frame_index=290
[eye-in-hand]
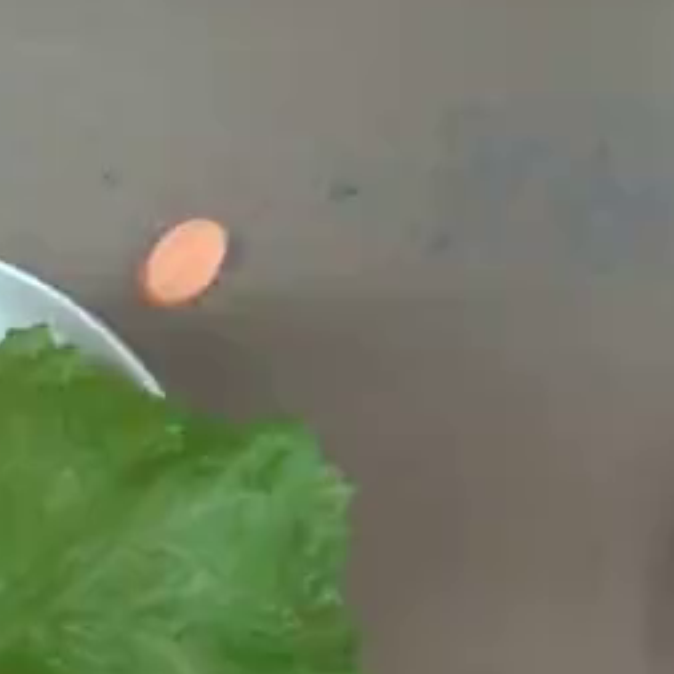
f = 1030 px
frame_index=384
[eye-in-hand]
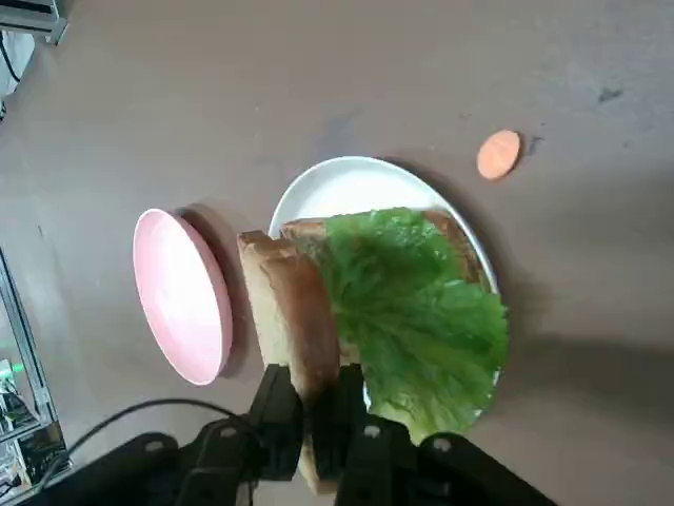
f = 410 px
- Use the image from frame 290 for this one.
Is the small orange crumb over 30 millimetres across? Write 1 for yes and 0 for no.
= 0
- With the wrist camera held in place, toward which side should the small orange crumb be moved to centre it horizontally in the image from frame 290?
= right
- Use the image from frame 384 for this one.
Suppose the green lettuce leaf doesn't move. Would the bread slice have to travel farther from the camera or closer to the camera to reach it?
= farther
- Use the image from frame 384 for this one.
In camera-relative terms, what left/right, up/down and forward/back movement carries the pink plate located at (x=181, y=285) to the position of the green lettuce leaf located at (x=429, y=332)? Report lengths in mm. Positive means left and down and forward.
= (-228, +5, -269)
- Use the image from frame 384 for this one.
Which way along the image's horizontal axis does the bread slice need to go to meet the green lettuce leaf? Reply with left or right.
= right
